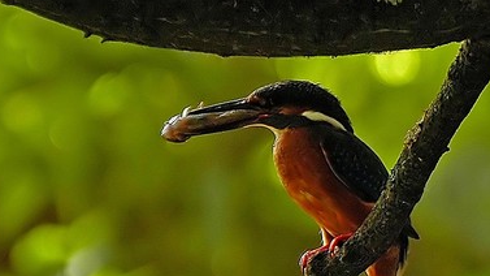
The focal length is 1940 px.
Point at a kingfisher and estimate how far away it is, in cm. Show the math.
Position in the image: (311, 165)
Edges: (241, 98), (404, 259)
Apparent size = √((404 - 241)² + (259 - 98)²) = 229 px
Physical size ≈ 11.8 cm
Distance = focal length × physical size / apparent size = 1940 × 11.8 / 229 = 100.0 cm
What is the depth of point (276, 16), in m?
0.78
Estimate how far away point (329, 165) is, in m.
1.00
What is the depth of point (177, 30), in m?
0.78
